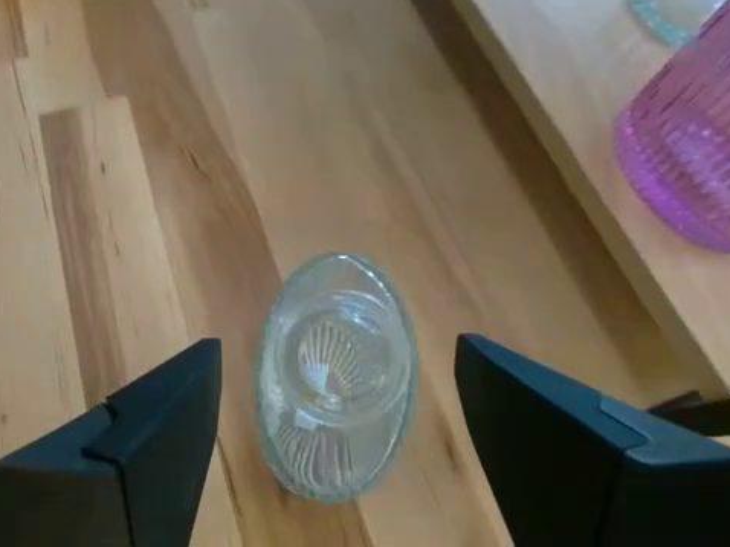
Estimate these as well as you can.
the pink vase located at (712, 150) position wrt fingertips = Right 12.4 cm, up 3.7 cm and forward 6.6 cm.
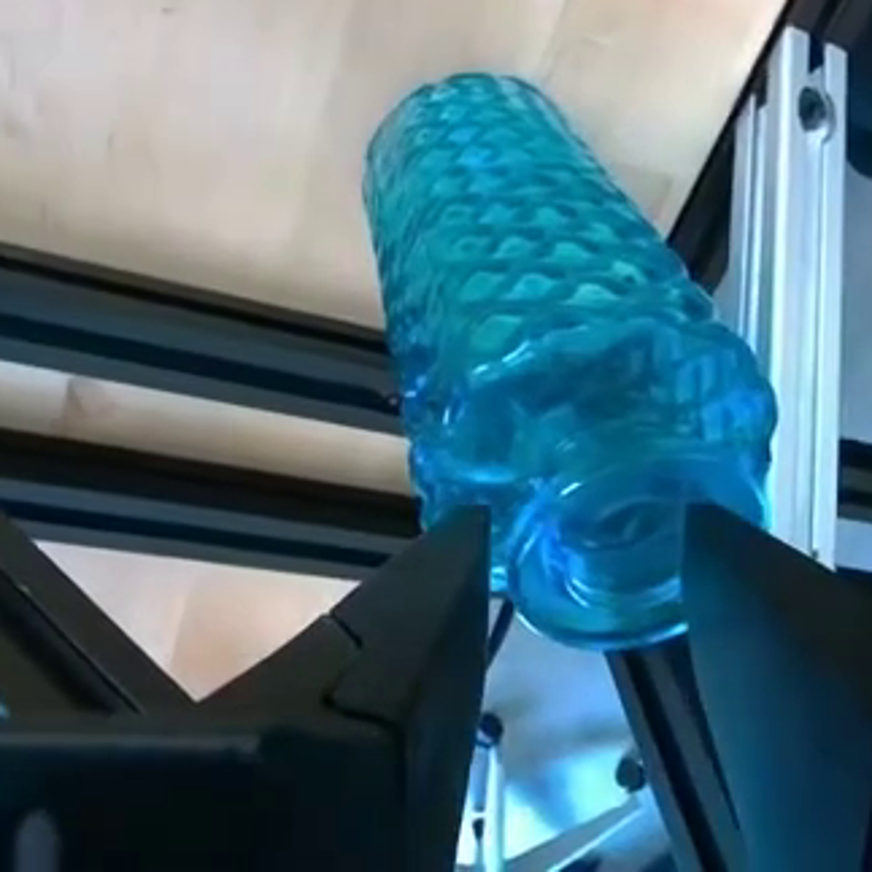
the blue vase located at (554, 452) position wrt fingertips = Left 0.5 cm, up 0.9 cm and forward 1.0 cm.
